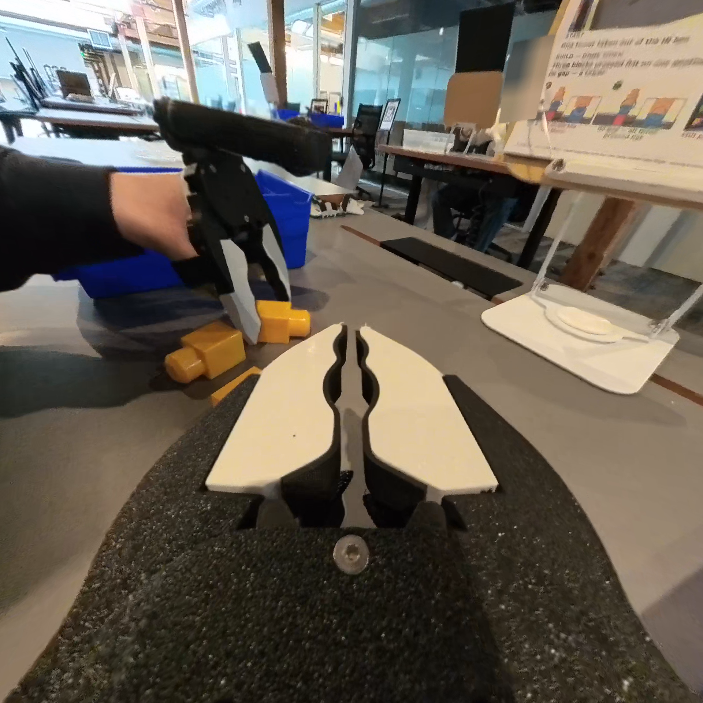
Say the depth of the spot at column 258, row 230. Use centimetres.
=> 27.7 centimetres.
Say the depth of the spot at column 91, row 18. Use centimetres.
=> 444.8 centimetres.
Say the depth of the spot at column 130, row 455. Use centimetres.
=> 19.2 centimetres.
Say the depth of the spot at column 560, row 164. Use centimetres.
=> 30.7 centimetres.
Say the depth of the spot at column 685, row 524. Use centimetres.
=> 18.6 centimetres.
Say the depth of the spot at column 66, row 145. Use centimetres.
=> 105.9 centimetres.
